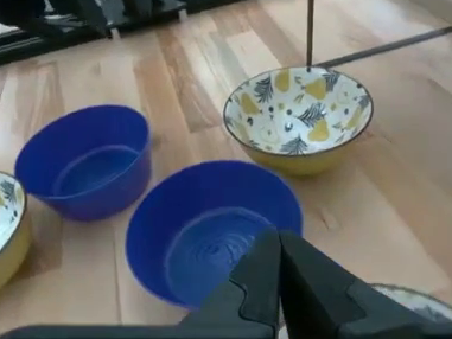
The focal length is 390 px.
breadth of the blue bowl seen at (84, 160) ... 11.7 cm
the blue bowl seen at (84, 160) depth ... 38.7 cm
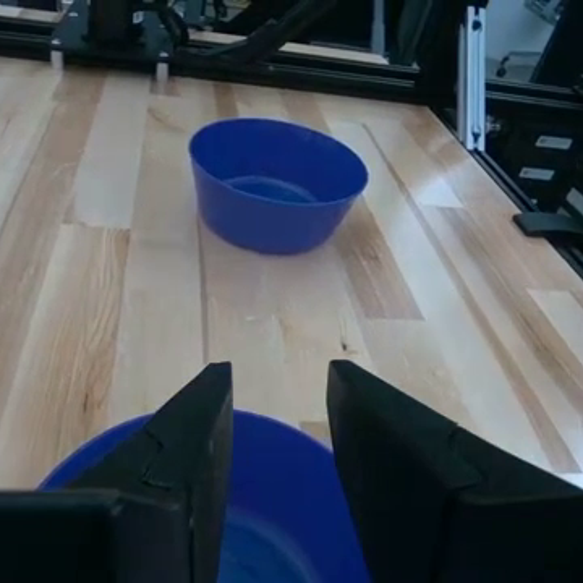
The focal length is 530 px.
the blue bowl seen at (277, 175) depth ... 40.8 cm
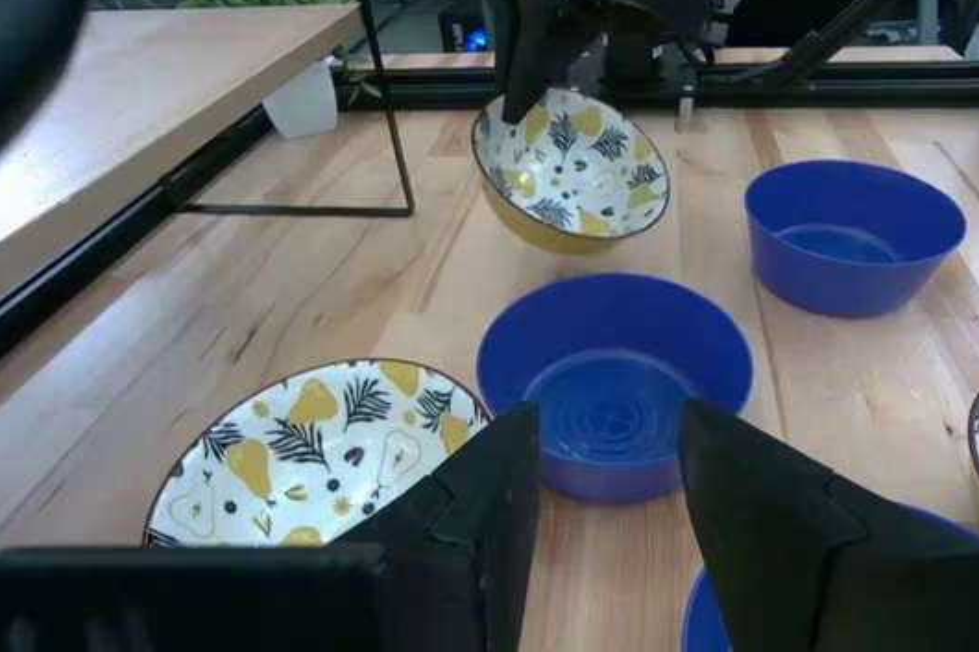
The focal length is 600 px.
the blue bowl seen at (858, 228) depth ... 39.6 cm
